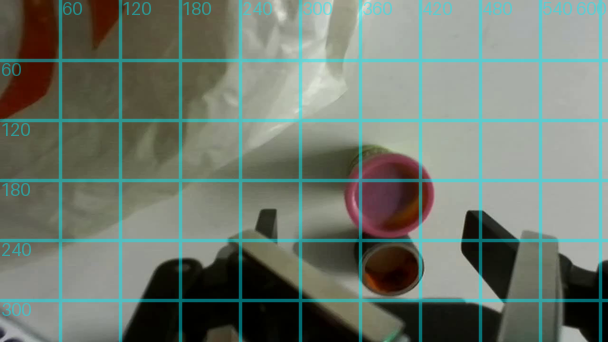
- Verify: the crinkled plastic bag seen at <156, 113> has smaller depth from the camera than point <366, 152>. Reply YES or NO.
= YES.
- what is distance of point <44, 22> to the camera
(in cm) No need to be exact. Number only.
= 18
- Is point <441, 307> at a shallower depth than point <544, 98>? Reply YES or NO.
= YES.
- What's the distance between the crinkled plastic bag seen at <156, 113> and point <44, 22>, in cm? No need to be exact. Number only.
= 8
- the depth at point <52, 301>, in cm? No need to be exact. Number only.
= 29
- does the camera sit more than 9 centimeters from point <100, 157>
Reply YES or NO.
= YES.
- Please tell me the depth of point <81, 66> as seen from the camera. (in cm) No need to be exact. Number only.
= 17
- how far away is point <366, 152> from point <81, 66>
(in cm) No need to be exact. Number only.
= 17
